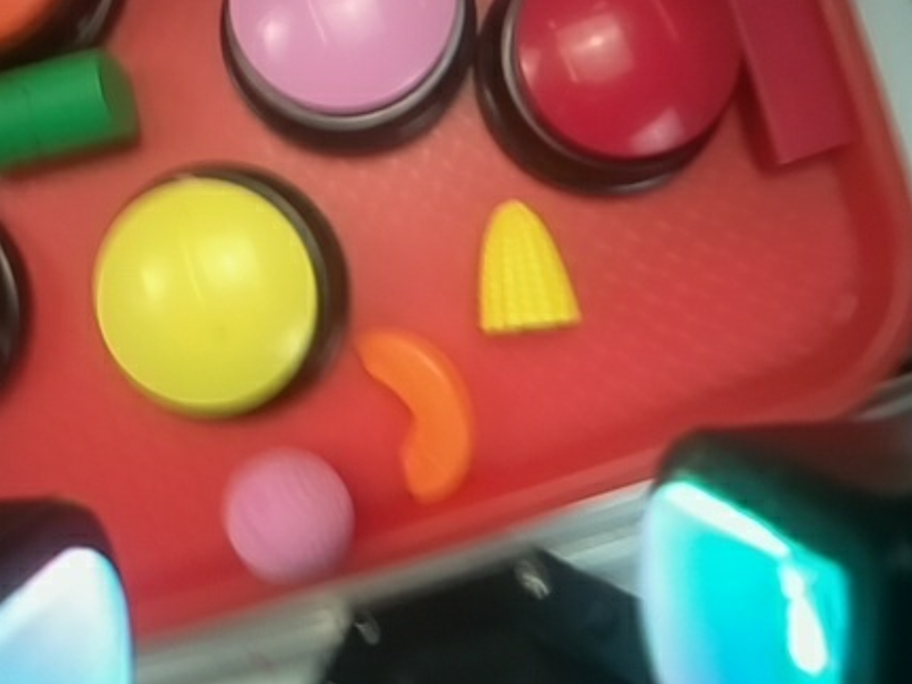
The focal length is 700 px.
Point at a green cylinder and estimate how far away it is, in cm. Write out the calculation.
Position in the image: (56, 109)
Edge pixels: (23, 67), (44, 160)
Apparent size = √((44 - 23)² + (160 - 67)²) = 95 px
Actual size ≈ 3.2 cm
Depth = focal length · actual size / apparent size = 700 · 3.2 / 95 = 23.6 cm
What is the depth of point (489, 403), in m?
0.247
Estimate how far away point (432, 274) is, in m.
0.246
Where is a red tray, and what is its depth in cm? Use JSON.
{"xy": [748, 291], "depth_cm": 24.5}
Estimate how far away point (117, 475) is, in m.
0.252
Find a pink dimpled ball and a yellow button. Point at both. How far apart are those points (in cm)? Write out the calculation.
Pink dimpled ball: pixel (286, 507), depth ≈ 22.3 cm
Yellow button: pixel (206, 278), depth ≈ 21.9 cm
Difference across the image ≈ 7.7 cm
Depth difference = 22.3 - 21.9 = 0.4 cm
Distance = √(difference across the image² + depth difference²) = √(7.7² + 0.4²) = 7.7 cm
